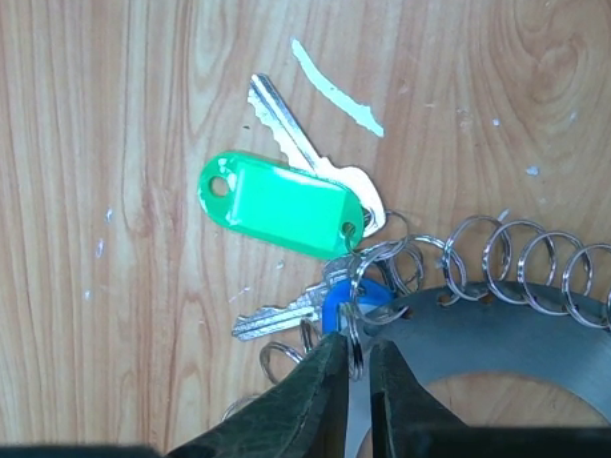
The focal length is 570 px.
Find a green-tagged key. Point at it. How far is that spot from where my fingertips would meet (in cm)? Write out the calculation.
Where the fingertips would meet: pixel (357, 349), depth ~ 14.9 cm
Green-tagged key: pixel (266, 200), depth ~ 16.0 cm
Ahead = object depth - fingertip depth = 16.0 - 14.9 = 1.1 cm
Right of the fingertips ~ -2.6 cm
Down from the fingertips ~ -4.0 cm
Total distance = sqrt(ahead**2 + right**2 + down**2) = sqrt(1.1**2 + (-2.6)**2 + (-4.0)**2) = 4.9 cm
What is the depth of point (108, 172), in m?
0.17
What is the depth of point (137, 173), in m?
0.17
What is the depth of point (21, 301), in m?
0.18
